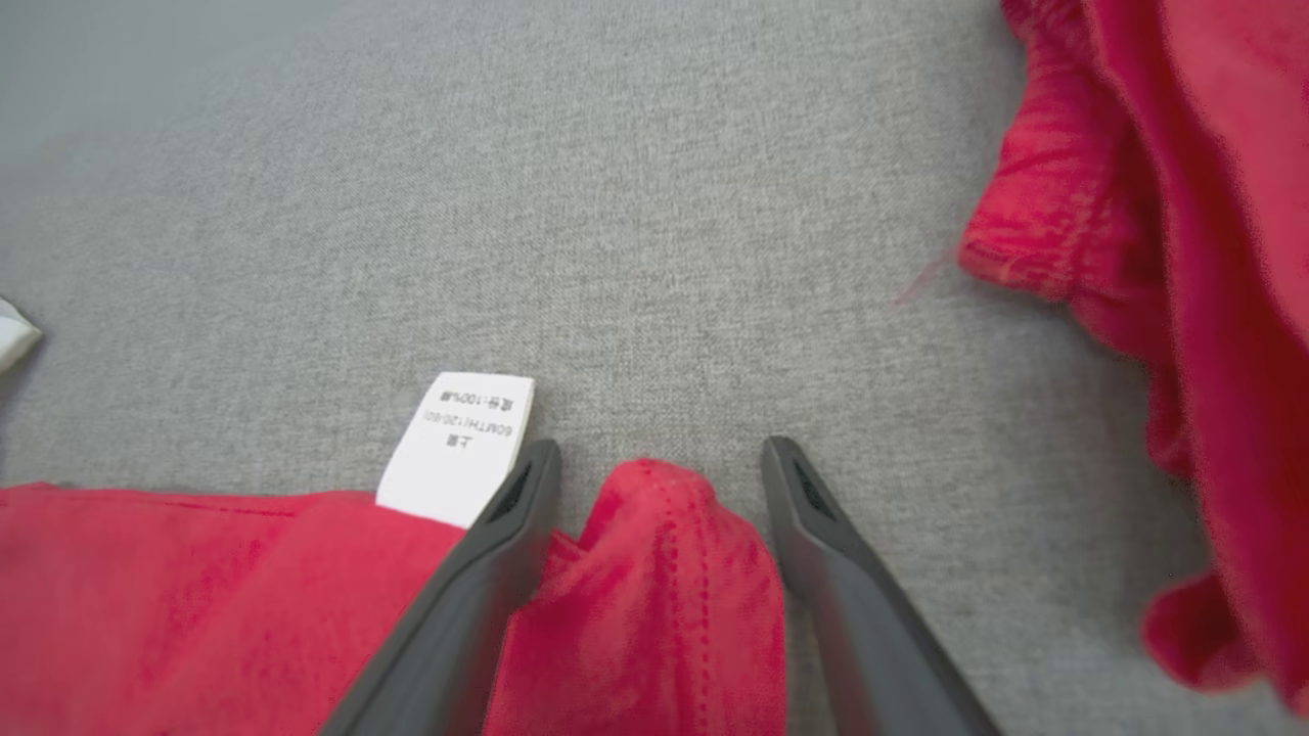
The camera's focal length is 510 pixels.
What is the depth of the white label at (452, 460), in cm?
9.9
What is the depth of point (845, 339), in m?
0.100
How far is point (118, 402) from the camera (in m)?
0.151
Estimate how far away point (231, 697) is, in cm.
8.9
